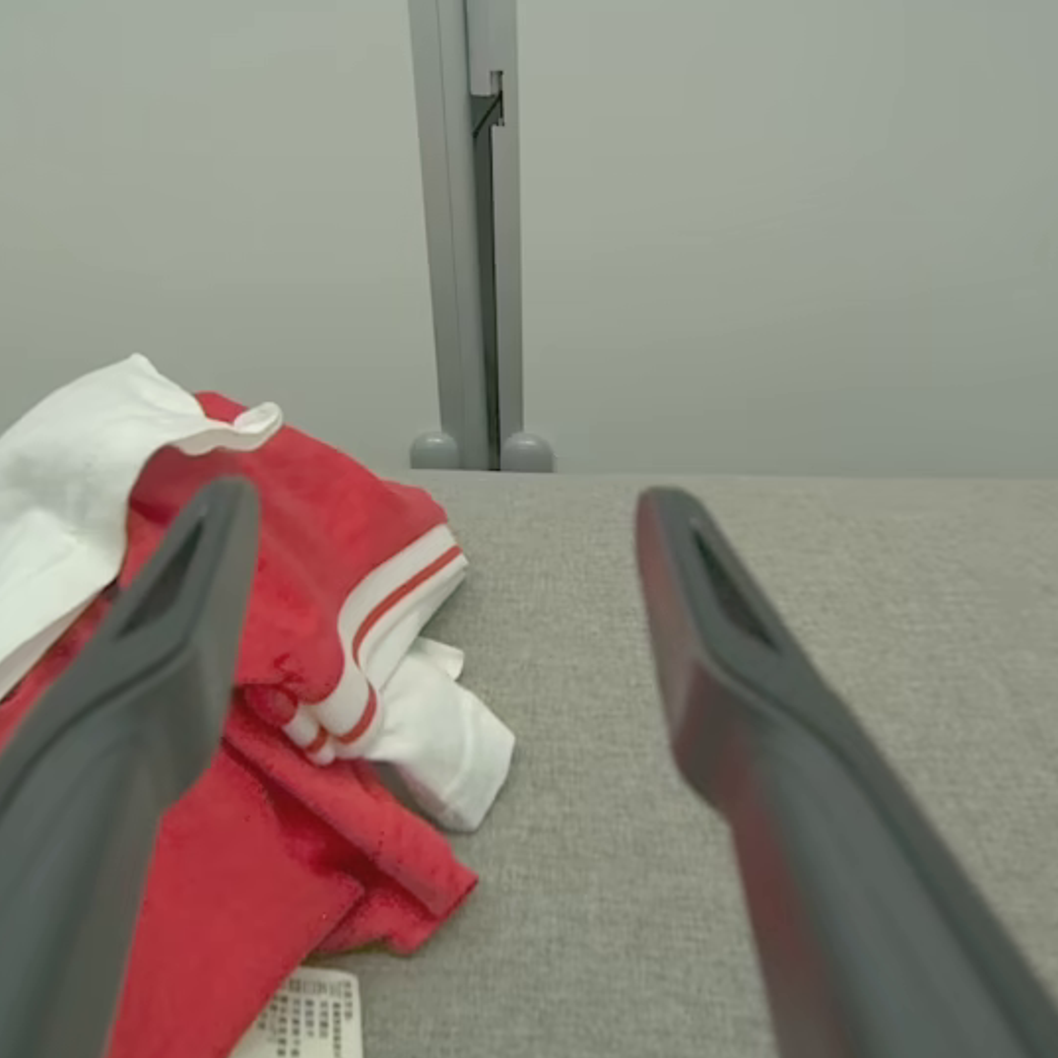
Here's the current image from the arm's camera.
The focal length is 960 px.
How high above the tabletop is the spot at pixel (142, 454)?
About 11.1 cm.
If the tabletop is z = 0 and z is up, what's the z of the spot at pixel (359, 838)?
About 3.1 cm.
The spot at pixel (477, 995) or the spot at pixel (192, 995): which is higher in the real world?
The spot at pixel (192, 995).
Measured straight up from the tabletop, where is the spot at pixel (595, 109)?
About 12.5 cm.
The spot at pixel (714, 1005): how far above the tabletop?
About 0.0 cm.
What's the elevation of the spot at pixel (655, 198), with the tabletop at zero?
About 6.8 cm.
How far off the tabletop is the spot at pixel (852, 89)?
About 13.2 cm.
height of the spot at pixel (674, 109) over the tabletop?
About 12.3 cm.
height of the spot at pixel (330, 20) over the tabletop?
About 18.4 cm.
